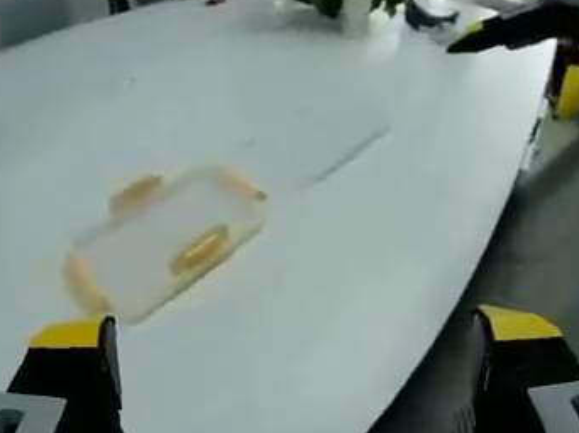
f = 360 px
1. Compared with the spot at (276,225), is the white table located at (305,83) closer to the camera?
No
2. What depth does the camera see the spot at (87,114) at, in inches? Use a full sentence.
The spot at (87,114) lies at roughly 18.6 inches from the camera.
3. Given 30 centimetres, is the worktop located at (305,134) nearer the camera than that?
No
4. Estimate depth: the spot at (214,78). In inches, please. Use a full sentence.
Seen from the camera, the spot at (214,78) lies at a depth of 22.5 inches.
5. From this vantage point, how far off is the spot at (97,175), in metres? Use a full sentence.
The camera is separated from the spot at (97,175) by 0.374 metres.
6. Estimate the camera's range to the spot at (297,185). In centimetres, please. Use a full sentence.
The spot at (297,185) sits 38.4 centimetres from the camera.
